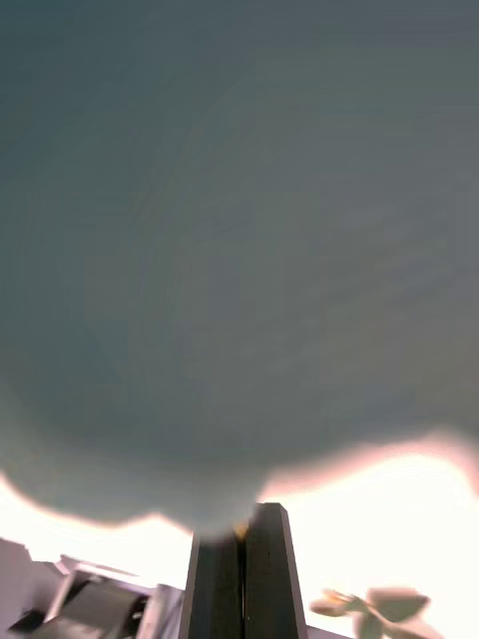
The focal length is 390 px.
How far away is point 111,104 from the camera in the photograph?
335 mm

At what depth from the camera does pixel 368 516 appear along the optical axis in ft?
1.230

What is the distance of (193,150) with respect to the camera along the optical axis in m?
0.327

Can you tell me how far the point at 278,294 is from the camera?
34.0cm

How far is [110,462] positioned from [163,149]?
1.102ft

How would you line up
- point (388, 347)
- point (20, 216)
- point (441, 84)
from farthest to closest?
1. point (20, 216)
2. point (388, 347)
3. point (441, 84)

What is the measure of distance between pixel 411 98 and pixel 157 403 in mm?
344

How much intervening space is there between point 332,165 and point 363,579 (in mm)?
399

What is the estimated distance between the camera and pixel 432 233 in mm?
296

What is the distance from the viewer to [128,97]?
12.96 inches

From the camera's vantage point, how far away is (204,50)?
30.4 cm

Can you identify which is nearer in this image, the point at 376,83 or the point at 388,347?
the point at 376,83

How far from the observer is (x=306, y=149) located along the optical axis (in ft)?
0.999

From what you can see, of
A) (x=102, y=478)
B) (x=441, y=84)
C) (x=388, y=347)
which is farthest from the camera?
(x=102, y=478)

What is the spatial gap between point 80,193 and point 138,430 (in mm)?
247

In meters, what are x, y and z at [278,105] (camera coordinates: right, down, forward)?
(0.034, -0.167, 0.301)

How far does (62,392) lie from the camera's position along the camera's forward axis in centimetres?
43.4

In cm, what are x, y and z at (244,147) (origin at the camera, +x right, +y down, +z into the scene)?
(0.8, -14.0, 31.6)

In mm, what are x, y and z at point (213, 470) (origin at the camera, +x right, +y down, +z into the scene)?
(-22, 156, 408)

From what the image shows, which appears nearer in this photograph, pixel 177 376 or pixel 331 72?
pixel 331 72

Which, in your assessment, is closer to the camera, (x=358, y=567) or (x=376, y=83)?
(x=376, y=83)

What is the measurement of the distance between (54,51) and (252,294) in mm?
272

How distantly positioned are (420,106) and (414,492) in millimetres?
322
